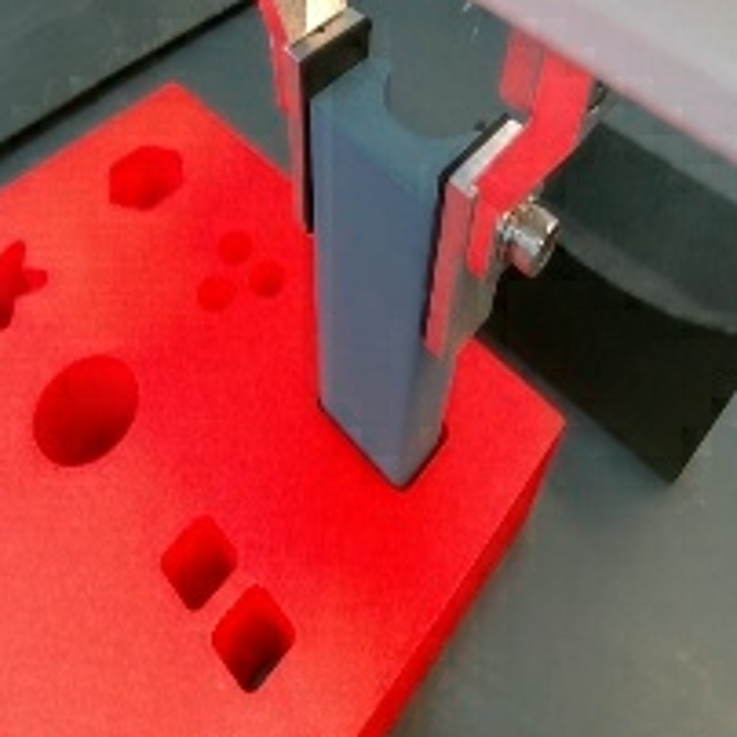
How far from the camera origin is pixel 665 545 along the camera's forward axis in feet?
0.753

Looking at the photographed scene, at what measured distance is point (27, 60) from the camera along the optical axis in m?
0.337

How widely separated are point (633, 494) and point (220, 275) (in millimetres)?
182

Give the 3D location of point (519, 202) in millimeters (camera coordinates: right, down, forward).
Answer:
(28, -23, 108)

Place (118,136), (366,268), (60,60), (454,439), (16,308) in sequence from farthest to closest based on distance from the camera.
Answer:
1. (60,60)
2. (118,136)
3. (16,308)
4. (454,439)
5. (366,268)

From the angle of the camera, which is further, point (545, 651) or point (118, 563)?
point (545, 651)

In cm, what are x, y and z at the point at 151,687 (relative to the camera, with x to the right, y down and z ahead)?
(-5.9, 6.5, 15.1)

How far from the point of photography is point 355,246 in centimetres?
13.7

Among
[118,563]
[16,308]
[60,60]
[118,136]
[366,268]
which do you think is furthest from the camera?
[60,60]

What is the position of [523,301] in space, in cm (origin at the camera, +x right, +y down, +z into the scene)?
(6.9, -2.3, 25.7)

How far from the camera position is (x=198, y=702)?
15.0 centimetres

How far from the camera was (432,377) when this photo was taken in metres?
0.155

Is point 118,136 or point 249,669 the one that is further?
point 118,136

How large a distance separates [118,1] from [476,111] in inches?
9.40

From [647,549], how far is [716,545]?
28 mm

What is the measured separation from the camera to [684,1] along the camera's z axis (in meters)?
0.066

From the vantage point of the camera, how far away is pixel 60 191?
246 mm

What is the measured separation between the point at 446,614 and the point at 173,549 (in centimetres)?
8.5

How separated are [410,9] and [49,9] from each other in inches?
9.66

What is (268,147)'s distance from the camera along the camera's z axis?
1.122 ft

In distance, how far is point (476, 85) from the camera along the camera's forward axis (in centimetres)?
38.1

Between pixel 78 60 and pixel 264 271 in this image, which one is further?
pixel 78 60

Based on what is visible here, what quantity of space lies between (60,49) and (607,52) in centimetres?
37.4
